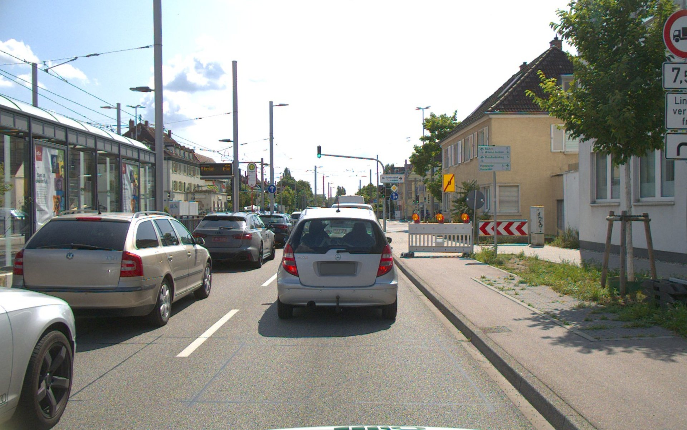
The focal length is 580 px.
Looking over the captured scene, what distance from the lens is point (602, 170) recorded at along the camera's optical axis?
19099mm

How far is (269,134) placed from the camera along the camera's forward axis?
41.2 m

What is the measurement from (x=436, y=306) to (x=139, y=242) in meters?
5.00

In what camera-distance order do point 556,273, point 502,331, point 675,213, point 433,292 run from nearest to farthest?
point 502,331 < point 433,292 < point 556,273 < point 675,213

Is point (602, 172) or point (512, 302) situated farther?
point (602, 172)

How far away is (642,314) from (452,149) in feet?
104

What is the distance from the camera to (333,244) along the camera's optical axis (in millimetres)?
8590

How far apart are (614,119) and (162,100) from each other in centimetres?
1401

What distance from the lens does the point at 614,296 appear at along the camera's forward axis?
9002 mm

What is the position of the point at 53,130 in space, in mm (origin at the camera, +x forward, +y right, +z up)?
(11095, -5681, 1488)

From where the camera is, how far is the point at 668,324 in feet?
22.4

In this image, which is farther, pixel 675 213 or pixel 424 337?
pixel 675 213

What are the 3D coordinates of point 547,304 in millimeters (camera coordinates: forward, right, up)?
(8688, 2989, -1330)

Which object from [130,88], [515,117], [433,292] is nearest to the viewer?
[433,292]

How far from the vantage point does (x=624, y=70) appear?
29.3 ft

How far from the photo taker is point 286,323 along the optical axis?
811 centimetres

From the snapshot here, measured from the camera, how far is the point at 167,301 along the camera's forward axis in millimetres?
7797

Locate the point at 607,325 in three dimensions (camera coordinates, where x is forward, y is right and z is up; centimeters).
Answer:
(695, 310, -131)

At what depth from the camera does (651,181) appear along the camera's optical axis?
53.6ft

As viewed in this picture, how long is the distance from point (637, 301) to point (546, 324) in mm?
1596

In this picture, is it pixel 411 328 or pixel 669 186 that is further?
pixel 669 186

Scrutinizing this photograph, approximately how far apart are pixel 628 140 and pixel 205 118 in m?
24.7

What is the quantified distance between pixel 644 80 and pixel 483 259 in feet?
26.7
